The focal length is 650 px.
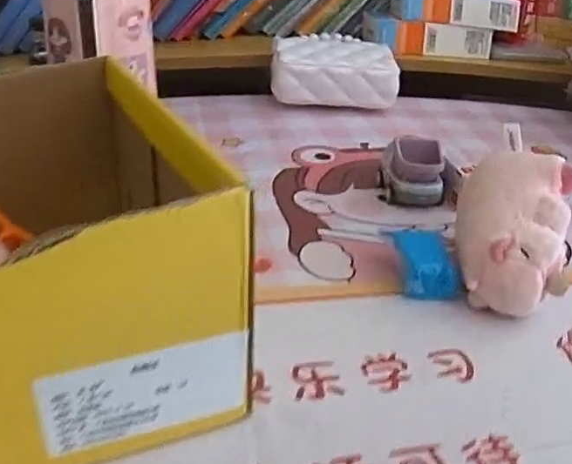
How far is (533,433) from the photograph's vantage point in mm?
284

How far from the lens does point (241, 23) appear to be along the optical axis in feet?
2.377

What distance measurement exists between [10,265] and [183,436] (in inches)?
4.64

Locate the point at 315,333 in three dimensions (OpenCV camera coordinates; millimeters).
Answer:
(15, 53, 340)

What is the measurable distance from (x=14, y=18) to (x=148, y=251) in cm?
57.2

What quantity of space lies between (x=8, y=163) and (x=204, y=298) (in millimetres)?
210

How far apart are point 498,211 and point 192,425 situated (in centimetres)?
20.8

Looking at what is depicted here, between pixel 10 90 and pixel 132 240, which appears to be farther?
pixel 10 90

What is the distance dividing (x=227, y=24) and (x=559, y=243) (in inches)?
19.50

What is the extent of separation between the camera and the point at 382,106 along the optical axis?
632 millimetres

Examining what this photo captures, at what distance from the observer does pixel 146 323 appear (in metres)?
0.232

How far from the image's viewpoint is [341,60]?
2.013 ft

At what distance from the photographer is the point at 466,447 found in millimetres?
275

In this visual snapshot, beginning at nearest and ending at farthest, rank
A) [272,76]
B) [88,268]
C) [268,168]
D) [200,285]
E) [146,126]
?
[88,268]
[200,285]
[146,126]
[268,168]
[272,76]

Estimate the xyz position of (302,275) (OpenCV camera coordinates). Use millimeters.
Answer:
(10, 26, 386)

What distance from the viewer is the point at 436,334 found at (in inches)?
13.56

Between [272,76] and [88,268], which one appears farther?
[272,76]

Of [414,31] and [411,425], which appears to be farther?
[414,31]

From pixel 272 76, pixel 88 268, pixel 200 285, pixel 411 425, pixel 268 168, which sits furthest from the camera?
pixel 272 76

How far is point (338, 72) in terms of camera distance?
0.608 m

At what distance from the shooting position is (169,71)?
0.685m

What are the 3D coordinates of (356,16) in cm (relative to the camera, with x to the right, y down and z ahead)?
(8.4, -25.5, 73.2)

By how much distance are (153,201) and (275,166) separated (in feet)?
0.622
